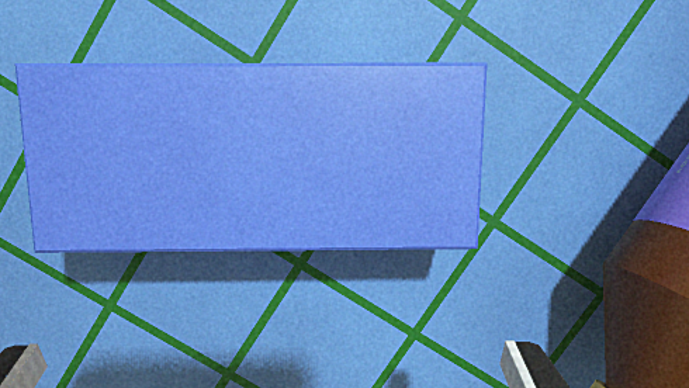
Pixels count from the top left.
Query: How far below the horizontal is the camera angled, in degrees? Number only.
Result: 82
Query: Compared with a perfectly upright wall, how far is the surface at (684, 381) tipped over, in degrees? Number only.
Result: 36
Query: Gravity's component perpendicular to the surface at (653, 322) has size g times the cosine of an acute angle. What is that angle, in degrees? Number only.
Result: 75
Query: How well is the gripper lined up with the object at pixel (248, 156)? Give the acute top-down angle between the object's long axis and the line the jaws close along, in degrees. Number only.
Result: 1
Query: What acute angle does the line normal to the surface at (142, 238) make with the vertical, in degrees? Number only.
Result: 0
